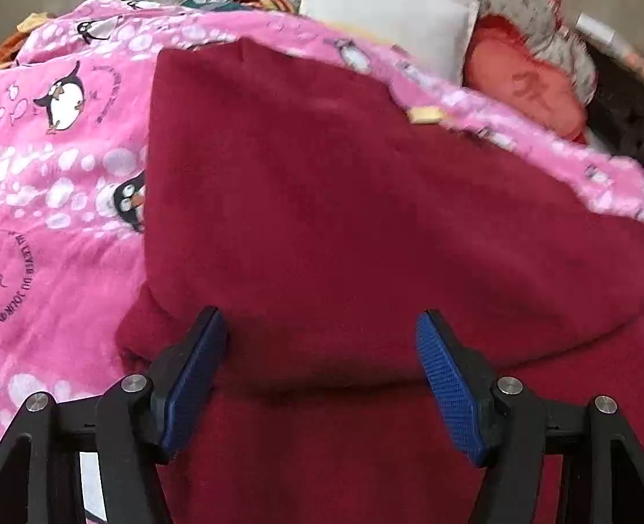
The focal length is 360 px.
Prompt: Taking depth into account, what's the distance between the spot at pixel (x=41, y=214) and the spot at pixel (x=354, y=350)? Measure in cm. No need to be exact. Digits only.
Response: 17

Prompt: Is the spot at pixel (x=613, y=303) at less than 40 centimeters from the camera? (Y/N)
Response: Y

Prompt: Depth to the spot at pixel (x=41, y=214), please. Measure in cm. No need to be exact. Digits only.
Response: 14

